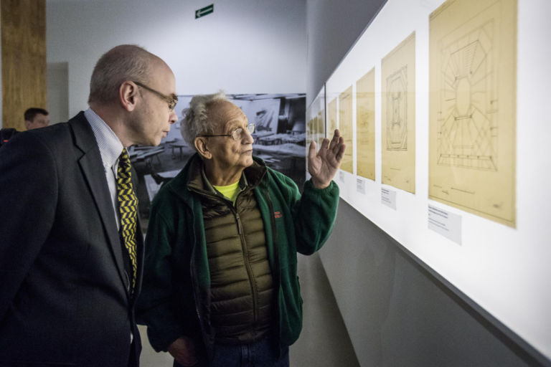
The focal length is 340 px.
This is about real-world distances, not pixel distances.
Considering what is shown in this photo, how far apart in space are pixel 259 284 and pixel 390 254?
70cm

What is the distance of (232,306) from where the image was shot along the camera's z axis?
1.52 m

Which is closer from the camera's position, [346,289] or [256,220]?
[256,220]

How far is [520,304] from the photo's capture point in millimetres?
718

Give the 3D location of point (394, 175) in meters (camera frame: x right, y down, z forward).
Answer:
(0.53, -0.03, 1.53)

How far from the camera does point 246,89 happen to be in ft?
22.6

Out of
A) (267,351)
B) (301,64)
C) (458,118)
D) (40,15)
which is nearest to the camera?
(458,118)

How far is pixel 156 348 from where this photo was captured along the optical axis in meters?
1.58

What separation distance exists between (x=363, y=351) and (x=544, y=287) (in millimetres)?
1856

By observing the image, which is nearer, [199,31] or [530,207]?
[530,207]

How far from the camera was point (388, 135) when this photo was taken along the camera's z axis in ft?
5.33

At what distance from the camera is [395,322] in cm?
164

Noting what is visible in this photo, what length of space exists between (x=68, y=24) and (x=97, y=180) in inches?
304

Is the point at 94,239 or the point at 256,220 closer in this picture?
the point at 94,239

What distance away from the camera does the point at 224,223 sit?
1.56 meters

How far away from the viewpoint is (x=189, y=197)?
154 centimetres

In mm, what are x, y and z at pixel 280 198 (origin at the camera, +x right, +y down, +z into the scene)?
(23, 76, 1679)

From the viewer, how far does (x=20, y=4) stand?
15.6 ft

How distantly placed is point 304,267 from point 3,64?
4906mm

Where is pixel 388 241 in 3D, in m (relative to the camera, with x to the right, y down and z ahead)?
(0.59, 0.30, 1.78)

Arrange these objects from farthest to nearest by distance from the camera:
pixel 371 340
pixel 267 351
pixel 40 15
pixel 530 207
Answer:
pixel 40 15 → pixel 371 340 → pixel 267 351 → pixel 530 207

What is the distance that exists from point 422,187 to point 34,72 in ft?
18.9

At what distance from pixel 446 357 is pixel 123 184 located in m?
1.28
